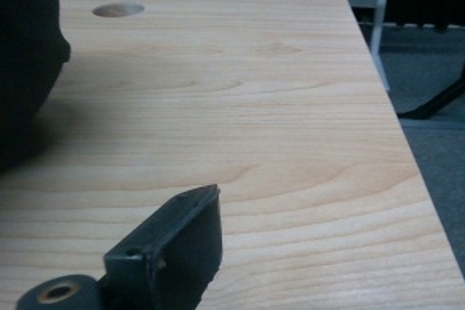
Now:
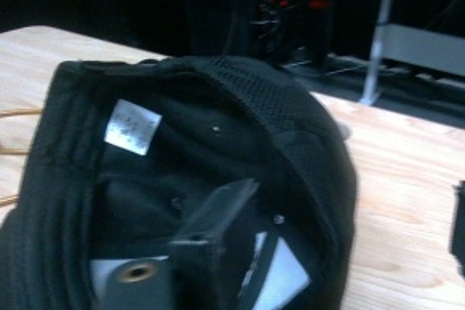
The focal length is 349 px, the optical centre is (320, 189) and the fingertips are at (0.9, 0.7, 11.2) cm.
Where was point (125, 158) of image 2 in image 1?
out of view
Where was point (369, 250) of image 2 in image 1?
[163, 77]
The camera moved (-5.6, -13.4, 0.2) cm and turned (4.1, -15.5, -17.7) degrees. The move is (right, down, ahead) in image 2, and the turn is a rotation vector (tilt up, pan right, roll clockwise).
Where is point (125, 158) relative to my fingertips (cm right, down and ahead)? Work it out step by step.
Same point in image 1: out of view, so can't triangulate
Depth ≈ 22.7 cm
Right of the camera = (x − centre x) × depth ÷ focal length = (125 − 320) × 22.7 ÷ 349 = -12.7 cm
Down from the camera = (y − centre y) × depth ÷ focal length = (158 − 189) × 22.7 ÷ 349 = -2.0 cm
Offset = (right, down, depth) − fingertips = (-12.7, -2.0, 22.7) − (0.9, 0.7, 11.2) = (-13.6, -2.7, 11.5) cm
Between the fingers? no
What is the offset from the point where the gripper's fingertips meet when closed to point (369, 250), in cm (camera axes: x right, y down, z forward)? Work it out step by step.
Same point in image 1: (163, 77)
Lens distortion: small
Without the rotation = (163, 77) rotated by (-4.1, 15.5, 17.7) degrees = (300, 85)
Shift in y = 85 − 250 = -165 px
Pixels from centre = 85 − 189 = -104 px
Depth = (focal length × move down − pixels from centre × move ahead) ÷ shift = (349 × (-13.4) − (-104) × 0.2) ÷ (-165) = (-4676.6 − (-20.8)) ÷ (-165) = -4655.8 ÷ (-165) = 28.2 cm
Right of the camera = (x − centre x) × depth ÷ focal length = (369 − 320) × 28.2 ÷ 349 = 4.0 cm
Down from the camera = (y − centre y) × depth ÷ focal length = (250 − 189) × 28.2 ÷ 349 = 4.9 cm
Offset = (right, down, depth) − fingertips = (4.0, 4.9, 28.2) − (0.9, 0.7, 11.2) = (3.1, 4.2, 17.0) cm
Between the fingers? no
